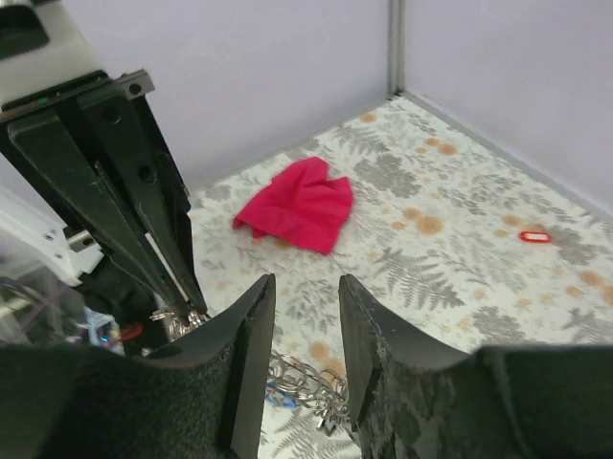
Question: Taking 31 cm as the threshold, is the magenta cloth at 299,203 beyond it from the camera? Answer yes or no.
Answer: yes

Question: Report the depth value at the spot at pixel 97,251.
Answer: 52.3 cm

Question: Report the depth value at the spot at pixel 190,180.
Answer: 88.7 cm

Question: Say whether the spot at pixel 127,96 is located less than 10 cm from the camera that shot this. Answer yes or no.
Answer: no

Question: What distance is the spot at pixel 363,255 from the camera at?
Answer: 65.3 cm

